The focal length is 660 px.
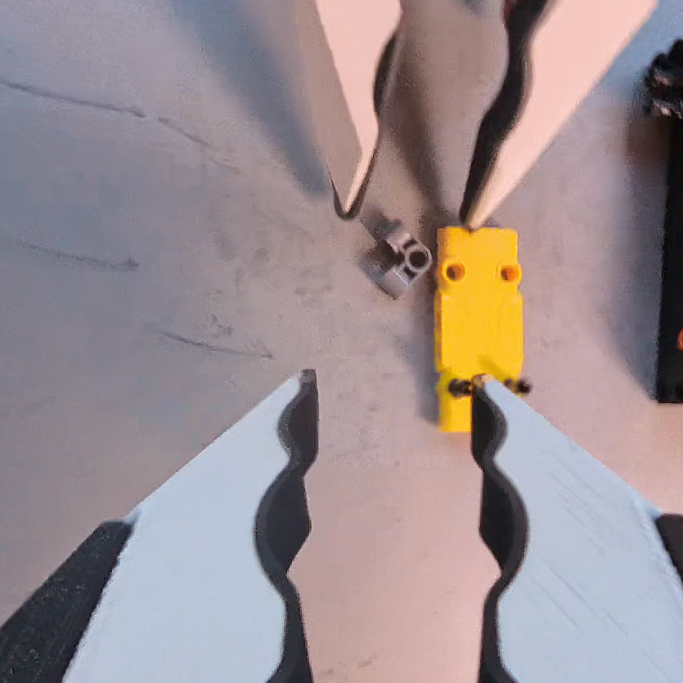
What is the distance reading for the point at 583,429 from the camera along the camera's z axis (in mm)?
196

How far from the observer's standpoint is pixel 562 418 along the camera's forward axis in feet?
0.640

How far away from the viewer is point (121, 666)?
70 mm

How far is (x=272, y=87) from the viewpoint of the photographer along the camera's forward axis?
0.621ft

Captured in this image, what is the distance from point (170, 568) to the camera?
0.084 meters

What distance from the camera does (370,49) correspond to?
0.479ft

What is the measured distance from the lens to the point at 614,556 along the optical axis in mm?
81
